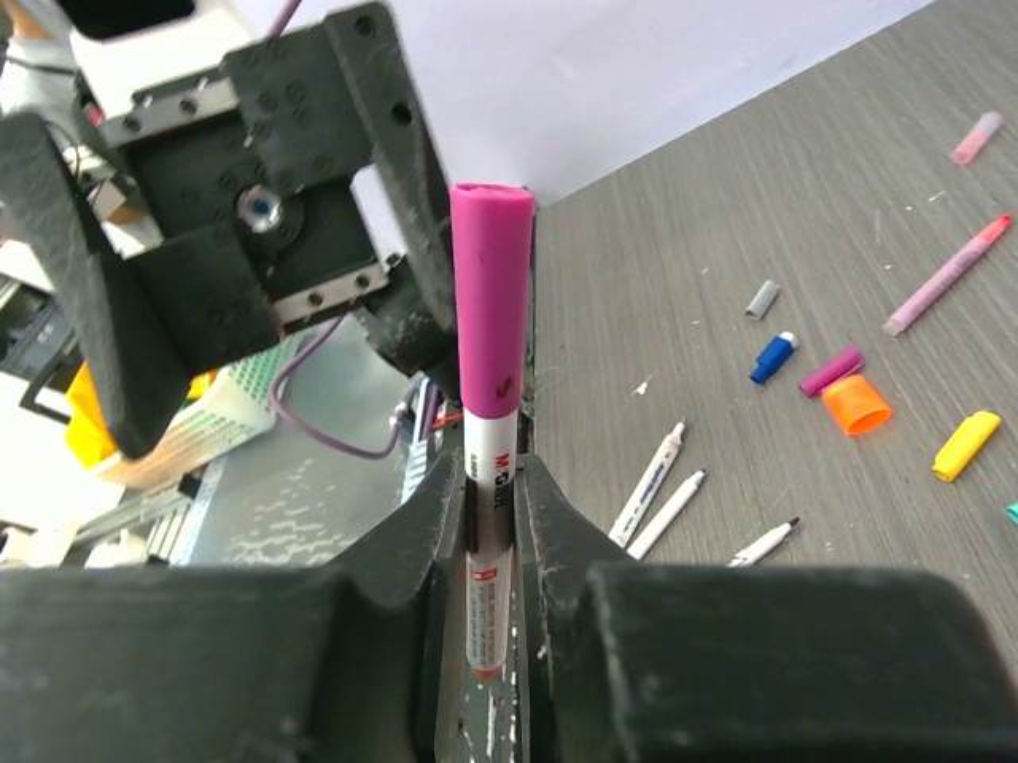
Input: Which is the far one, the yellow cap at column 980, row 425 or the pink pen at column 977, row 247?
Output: pink pen
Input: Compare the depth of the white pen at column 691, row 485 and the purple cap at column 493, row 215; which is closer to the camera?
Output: purple cap
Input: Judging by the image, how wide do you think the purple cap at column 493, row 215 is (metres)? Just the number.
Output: 0.01
